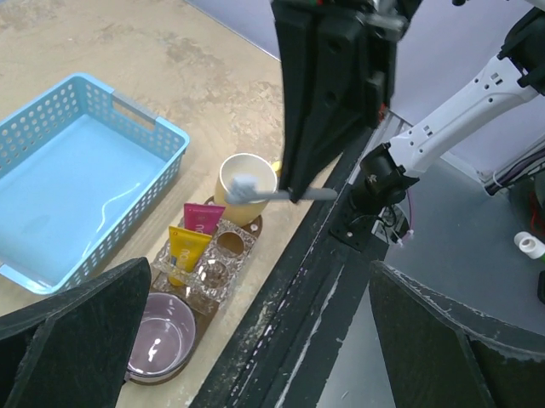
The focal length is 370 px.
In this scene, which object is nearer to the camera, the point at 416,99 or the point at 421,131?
the point at 421,131

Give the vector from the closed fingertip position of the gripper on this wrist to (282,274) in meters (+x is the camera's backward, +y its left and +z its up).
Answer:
(-0.444, -0.022, -0.090)

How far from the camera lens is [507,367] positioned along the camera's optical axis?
0.196ft

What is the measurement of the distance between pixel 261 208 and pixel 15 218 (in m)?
0.343

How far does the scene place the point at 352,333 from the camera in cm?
56.8

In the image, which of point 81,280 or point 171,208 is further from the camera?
point 171,208

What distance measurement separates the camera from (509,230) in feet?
2.585

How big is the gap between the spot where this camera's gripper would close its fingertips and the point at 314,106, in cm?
12.5

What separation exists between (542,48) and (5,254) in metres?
0.711

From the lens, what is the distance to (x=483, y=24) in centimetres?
65.4

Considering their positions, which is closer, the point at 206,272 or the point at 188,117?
the point at 206,272

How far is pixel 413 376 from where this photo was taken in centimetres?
9.9

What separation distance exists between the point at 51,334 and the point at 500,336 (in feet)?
0.314

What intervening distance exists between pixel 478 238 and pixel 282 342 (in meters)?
0.482

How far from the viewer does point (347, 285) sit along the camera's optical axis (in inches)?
23.90

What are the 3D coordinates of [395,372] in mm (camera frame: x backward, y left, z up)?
(-113, -38, -52)

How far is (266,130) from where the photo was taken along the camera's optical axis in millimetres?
737

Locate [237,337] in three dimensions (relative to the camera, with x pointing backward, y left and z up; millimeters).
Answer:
(-524, 51, -191)

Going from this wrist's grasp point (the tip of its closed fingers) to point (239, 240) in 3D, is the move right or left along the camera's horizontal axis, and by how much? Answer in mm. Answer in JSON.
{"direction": "left", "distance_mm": 37}

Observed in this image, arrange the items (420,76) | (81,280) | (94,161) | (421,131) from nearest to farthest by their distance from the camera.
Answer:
(81,280) < (421,131) < (94,161) < (420,76)

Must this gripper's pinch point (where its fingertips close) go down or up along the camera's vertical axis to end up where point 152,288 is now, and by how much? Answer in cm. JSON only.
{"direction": "down", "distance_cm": 8.7}

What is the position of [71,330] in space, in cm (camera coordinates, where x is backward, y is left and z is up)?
(-9.0, 4.9, -3.1)

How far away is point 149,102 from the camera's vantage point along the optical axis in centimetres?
68.4

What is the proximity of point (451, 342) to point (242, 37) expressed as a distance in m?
0.895

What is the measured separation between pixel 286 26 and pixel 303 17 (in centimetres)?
1.1

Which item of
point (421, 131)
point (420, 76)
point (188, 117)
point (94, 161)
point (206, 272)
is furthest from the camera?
point (420, 76)

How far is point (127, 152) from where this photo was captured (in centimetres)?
61.5
